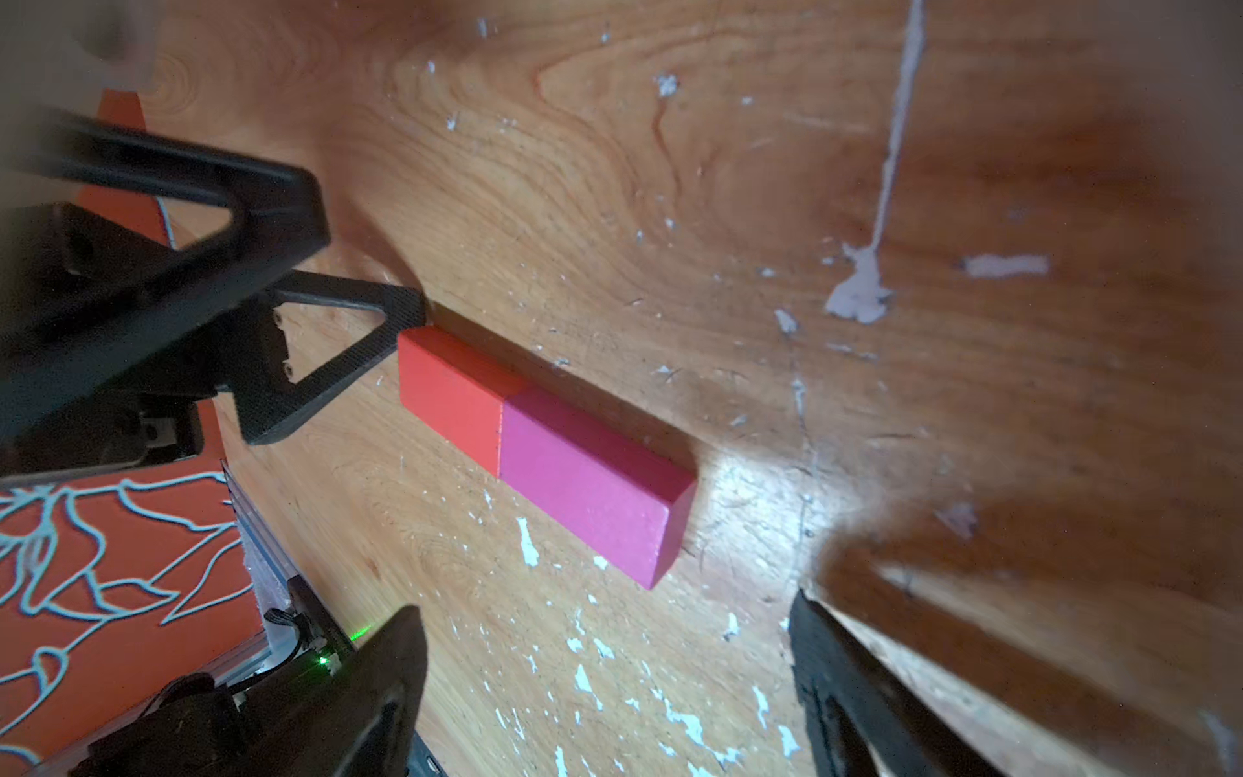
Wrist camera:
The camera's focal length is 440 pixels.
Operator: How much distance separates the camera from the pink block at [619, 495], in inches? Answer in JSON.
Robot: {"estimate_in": 4.5}
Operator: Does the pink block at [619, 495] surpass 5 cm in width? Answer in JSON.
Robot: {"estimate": false}
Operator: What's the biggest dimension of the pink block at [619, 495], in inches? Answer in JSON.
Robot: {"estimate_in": 2.4}
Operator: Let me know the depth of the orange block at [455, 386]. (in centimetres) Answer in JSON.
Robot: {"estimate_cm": 14.9}
